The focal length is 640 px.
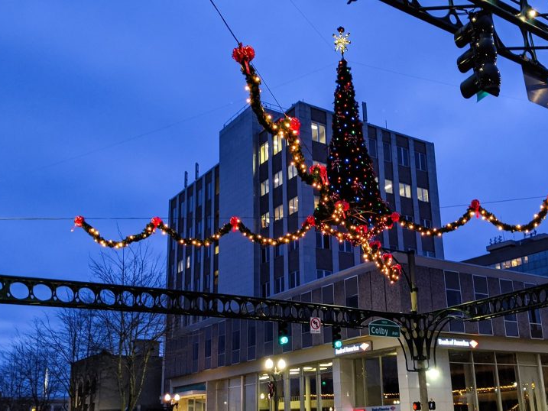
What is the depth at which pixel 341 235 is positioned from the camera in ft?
79.2

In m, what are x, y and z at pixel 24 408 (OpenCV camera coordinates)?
(-26.19, 21.41, 69.12)

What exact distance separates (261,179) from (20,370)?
31.1 metres

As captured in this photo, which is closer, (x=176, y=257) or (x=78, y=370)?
(x=78, y=370)

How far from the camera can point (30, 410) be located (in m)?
73.3

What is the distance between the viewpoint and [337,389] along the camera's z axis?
3664 centimetres

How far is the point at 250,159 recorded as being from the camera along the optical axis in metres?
61.5

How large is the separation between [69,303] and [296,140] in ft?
32.0

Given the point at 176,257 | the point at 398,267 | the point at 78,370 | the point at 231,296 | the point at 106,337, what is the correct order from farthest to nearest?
the point at 176,257
the point at 78,370
the point at 106,337
the point at 398,267
the point at 231,296

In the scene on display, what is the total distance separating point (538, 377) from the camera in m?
37.7

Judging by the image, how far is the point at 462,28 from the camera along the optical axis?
9.98m

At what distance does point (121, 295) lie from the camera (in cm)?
2253

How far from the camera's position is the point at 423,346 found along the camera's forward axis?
88.4 feet

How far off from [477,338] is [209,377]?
24.8m

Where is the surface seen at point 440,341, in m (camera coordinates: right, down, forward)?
(8.60, 7.02, 32.34)

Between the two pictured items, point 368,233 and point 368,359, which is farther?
point 368,359

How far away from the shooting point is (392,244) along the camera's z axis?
58.1 meters

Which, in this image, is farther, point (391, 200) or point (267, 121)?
point (391, 200)

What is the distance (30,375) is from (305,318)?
4161 cm

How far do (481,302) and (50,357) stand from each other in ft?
139

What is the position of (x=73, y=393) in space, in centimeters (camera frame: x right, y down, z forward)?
(-1512, 1428, 4940)

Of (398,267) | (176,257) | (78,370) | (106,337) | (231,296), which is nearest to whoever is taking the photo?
(231,296)

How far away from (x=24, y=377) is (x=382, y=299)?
46.6 meters
